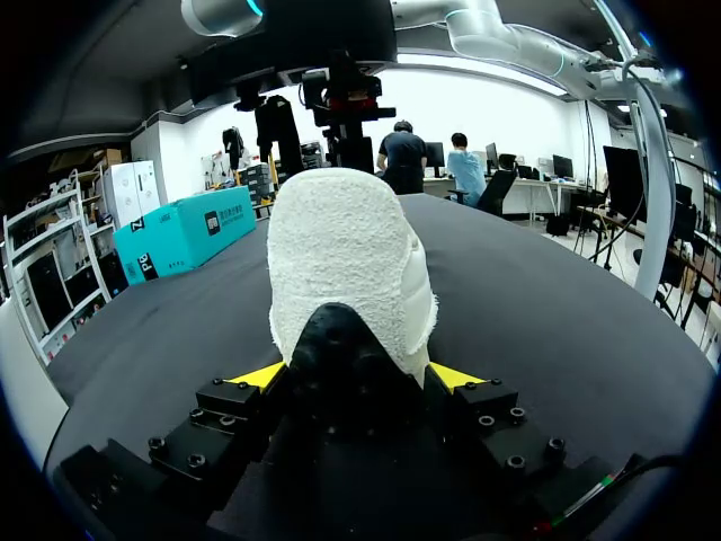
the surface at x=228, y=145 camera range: 2.129 meters
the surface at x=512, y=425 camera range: 0.049 meters
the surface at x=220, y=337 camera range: 0.195 meters
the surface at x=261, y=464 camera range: 0.084 meters
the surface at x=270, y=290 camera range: 0.278 meters
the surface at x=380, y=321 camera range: 0.081 meters
